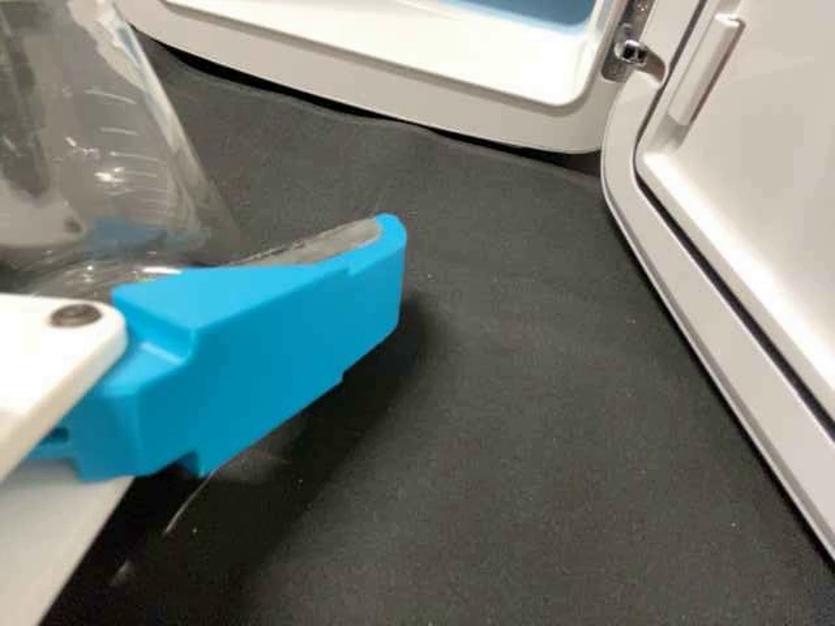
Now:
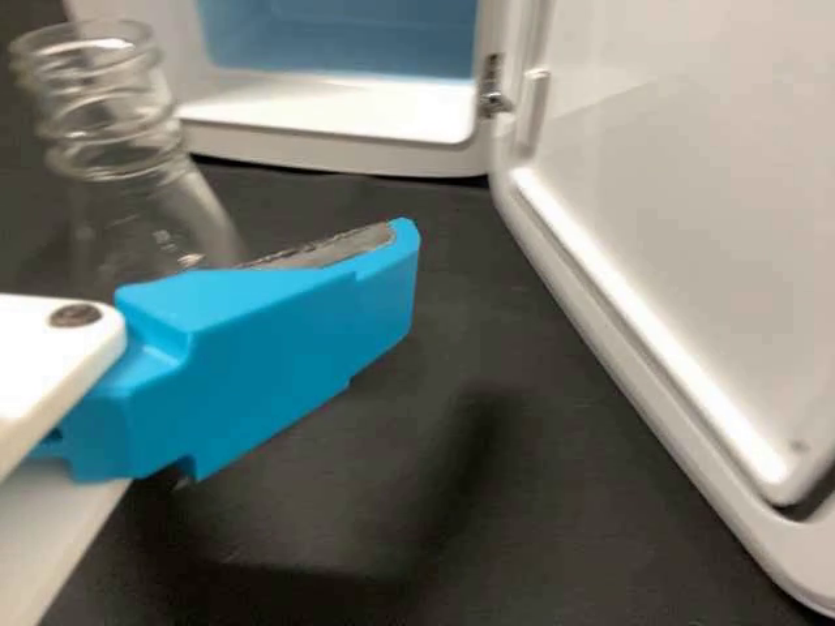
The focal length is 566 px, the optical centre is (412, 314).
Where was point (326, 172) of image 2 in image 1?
[376, 116]
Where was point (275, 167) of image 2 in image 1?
[310, 98]
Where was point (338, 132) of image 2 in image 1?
[404, 64]
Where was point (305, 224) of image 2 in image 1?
[343, 182]
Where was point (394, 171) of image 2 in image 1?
[467, 130]
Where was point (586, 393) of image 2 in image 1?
[740, 509]
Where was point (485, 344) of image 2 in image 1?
[589, 404]
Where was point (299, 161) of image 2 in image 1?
[343, 94]
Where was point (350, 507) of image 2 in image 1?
out of view
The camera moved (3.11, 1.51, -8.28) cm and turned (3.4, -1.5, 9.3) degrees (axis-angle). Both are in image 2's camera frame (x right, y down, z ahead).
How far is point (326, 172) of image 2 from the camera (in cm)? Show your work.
Match in image 1: (376, 116)
Lens distortion: small
Without the rotation = (376, 116) rotated by (-3.4, 1.5, -9.3) degrees = (363, 160)
Shift in x = 363 - 326 = 37 px
Pixels from centre = 363 - 412 = -49 px
Depth = (focal length * move right - pixels from centre * move ahead) / shift = (566 * 3.11 - (-49) * (-8.28)) / 37 = (1760.26 - 405.72) / 37 = 1354.54 / 37 = 36.6 cm
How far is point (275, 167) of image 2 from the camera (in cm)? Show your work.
Match in image 1: (310, 98)
Lens distortion: small
Without the rotation = (310, 98) rotated by (-3.4, 1.5, -9.3) degrees = (297, 154)
Shift in x = 297 - 275 = 22 px
Pixels from centre = 297 - 412 = -115 px
Depth = (focal length * move right - pixels from centre * move ahead) / shift = (566 * 3.11 - (-115) * (-8.28)) / 22 = (1760.26 - 952.2) / 22 = 808.06 / 22 = 36.7 cm
